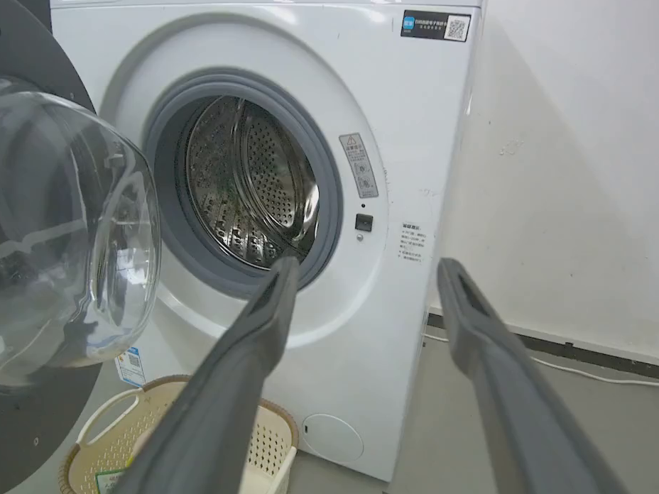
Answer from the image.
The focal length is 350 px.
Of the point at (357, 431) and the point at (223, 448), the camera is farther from the point at (357, 431).
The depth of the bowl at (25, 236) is 0.31 metres.
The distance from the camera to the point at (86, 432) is 0.52 metres.
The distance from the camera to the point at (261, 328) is 0.09 metres.
